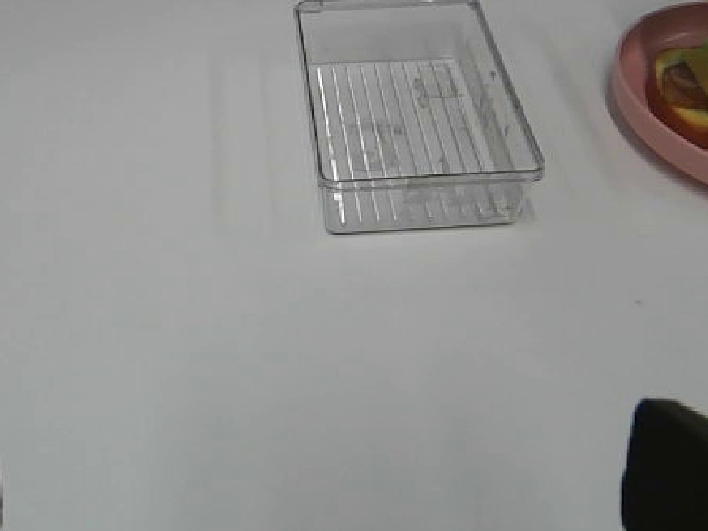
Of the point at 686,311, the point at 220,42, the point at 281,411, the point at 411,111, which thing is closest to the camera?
the point at 281,411

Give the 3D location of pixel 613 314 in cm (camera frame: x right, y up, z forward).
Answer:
(14.6, -2.8, 45.2)

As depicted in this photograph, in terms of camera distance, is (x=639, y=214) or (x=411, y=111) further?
(x=411, y=111)

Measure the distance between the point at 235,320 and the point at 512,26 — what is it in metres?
0.353

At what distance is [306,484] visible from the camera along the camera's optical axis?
0.375 m

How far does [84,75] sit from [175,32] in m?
0.082

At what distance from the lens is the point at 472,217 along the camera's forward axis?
0.486 metres

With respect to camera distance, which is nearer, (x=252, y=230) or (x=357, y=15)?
(x=252, y=230)

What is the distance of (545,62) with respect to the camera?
60.2 centimetres

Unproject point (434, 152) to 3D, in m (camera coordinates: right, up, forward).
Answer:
(0.054, 0.076, 0.532)

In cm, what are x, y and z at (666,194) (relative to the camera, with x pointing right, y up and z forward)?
(19.9, 4.6, 51.6)

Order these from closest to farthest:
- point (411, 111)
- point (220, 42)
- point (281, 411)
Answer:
point (281, 411) → point (411, 111) → point (220, 42)

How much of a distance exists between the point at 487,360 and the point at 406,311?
0.171 ft

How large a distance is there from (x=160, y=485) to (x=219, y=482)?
2.8cm

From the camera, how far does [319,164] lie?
1.533ft

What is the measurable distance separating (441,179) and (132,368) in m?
0.201

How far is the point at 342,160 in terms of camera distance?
52.4 centimetres

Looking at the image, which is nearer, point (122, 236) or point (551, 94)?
point (122, 236)

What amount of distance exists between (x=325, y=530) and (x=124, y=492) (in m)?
0.097

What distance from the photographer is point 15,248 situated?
0.459 metres

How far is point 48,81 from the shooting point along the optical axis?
56.0cm

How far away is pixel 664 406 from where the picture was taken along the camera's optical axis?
11.6cm

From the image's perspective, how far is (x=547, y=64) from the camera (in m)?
0.601
